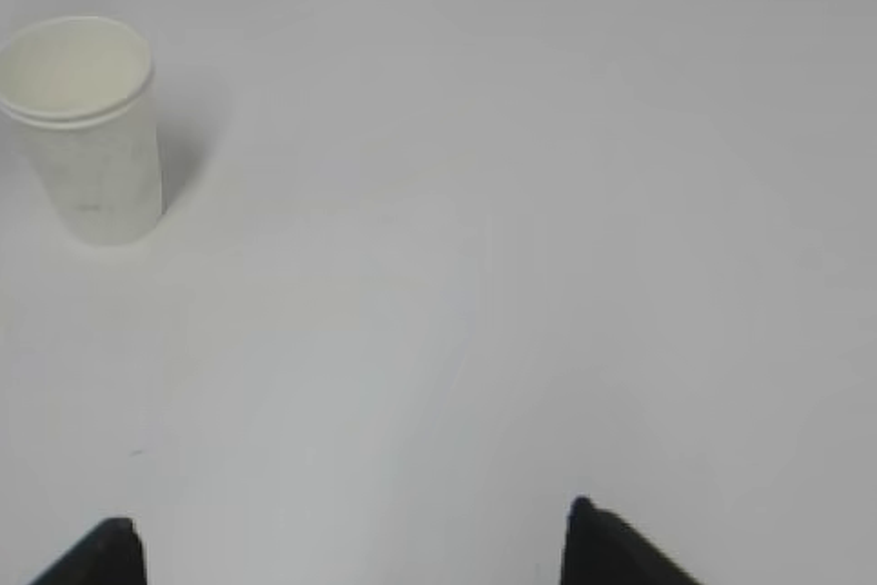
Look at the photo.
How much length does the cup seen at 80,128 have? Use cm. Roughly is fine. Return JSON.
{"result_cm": 11}

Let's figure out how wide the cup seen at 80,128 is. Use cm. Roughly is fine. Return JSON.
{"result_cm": 6}

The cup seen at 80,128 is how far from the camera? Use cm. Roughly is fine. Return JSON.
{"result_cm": 39}

